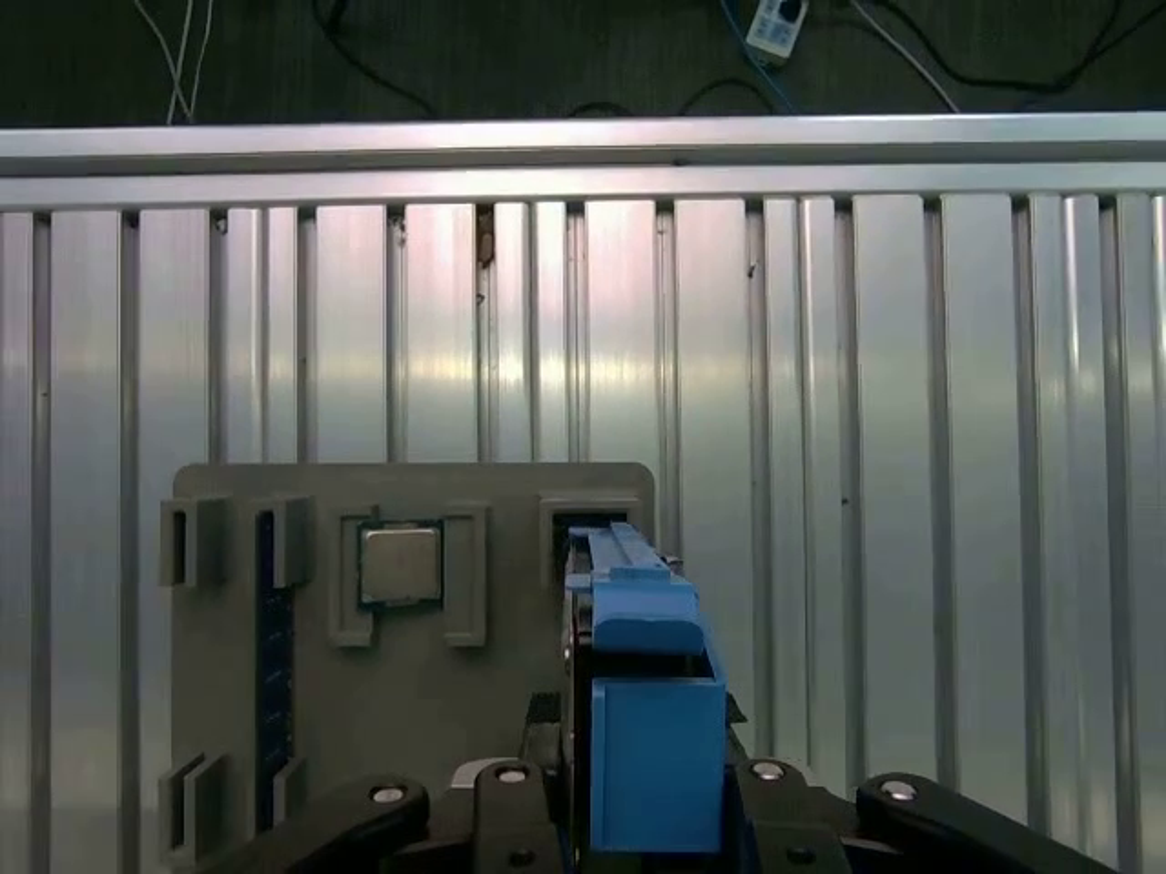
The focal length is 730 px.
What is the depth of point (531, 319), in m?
0.322
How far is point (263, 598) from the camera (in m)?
0.291
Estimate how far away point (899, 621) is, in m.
0.317
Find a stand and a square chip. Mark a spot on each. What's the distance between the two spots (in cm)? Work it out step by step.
Stand: pixel (239, 731), depth: about 30.5 cm
Square chip: pixel (403, 567), depth: about 30.0 cm
Gap in the image plane: about 10.1 cm
Depth gap = 30.5 - 30.0 = 0.5 cm
Distance = sqrt(gap in the image plane^2 + depth gap^2) = sqrt(10.1^2 + 0.5^2) = 10.1 cm
